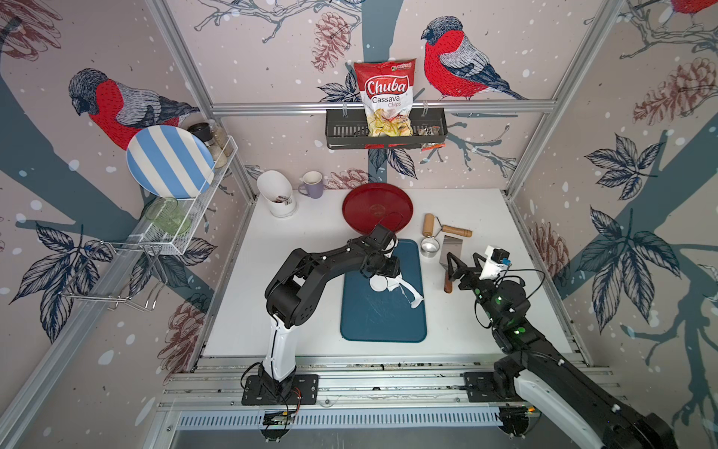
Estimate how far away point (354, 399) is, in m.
0.738
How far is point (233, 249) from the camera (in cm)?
112.1
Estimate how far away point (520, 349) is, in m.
0.579
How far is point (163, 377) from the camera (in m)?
0.758
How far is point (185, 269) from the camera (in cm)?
85.7
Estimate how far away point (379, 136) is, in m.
0.882
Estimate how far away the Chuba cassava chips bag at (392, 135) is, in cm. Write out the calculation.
True size ≈ 14.3 cm
Edges: (370, 136), (413, 134)
Apparent size = sqrt((413 - 370)^2 + (136 - 134)^2) = 43 px
Focal length ≈ 270 px
Distance = focal length * true size / apparent size = 270 * 14.3 / 43 = 89.8 cm
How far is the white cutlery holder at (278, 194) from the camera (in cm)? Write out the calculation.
True size ≈ 21.0 cm
Edges: (267, 170), (290, 217)
Apparent size = sqrt((290 - 267)^2 + (217 - 170)^2) = 52 px
Distance = focal length * true size / apparent size = 270 * 21.0 / 52 = 109.0 cm
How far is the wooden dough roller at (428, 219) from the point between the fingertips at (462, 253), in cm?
33.4
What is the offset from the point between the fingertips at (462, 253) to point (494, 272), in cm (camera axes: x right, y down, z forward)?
4.3, 3.3, -10.6
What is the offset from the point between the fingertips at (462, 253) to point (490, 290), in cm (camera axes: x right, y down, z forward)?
3.0, 7.8, -11.2
